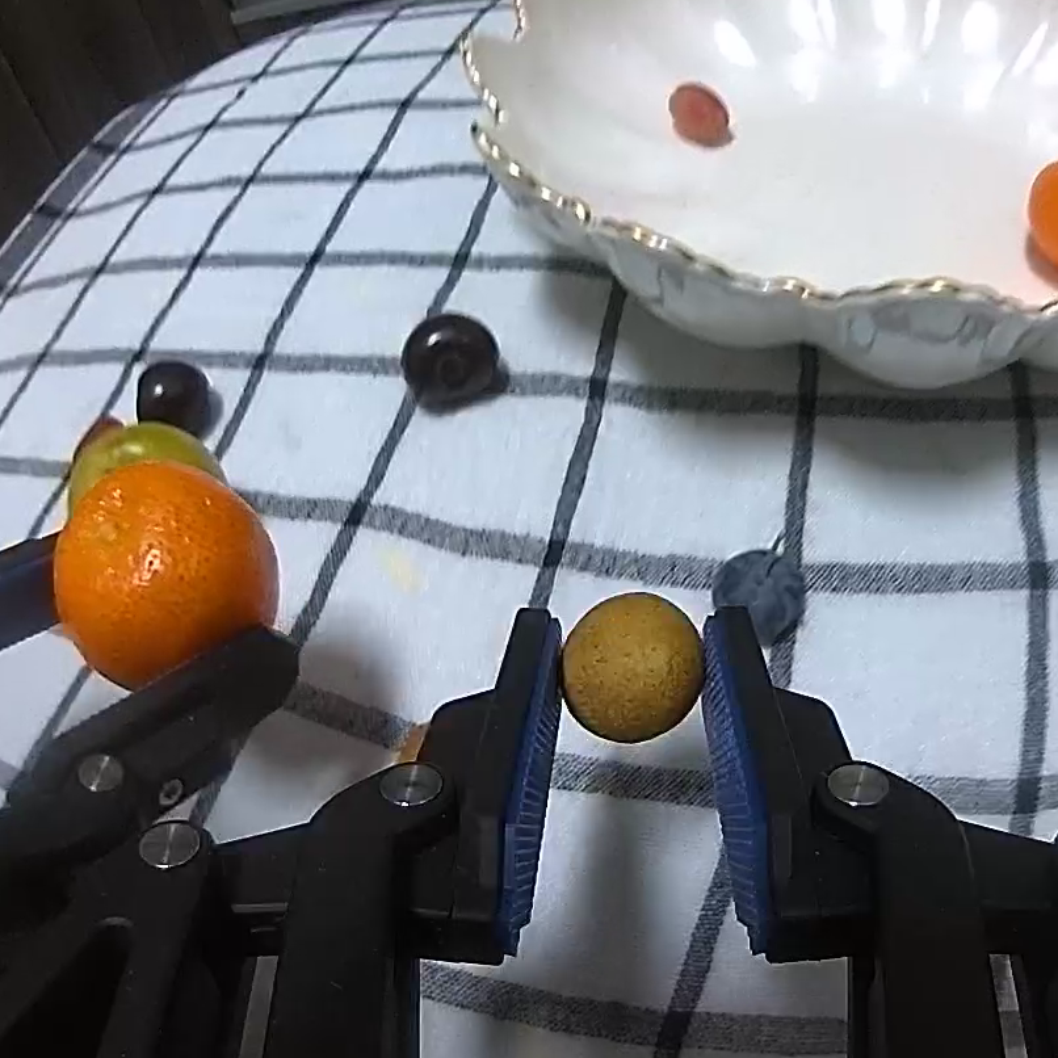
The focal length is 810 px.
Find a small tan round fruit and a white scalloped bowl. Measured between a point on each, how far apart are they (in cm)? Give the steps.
Small tan round fruit: pixel (630, 656), depth ≈ 11.0 cm
White scalloped bowl: pixel (899, 70), depth ≈ 32.0 cm
Difference across the image ≈ 22.0 cm
Depth difference = 32.0 - 11.0 = 21.0 cm
Distance = sqrt(difference across the image^2 + depth difference^2) = sqrt(22.0^2 + 21.0^2) = 30.4 cm
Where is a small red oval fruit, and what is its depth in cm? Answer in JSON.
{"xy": [696, 112], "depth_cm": 28.7}
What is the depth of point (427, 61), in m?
0.378
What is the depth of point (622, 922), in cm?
14.2
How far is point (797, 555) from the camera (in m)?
0.193
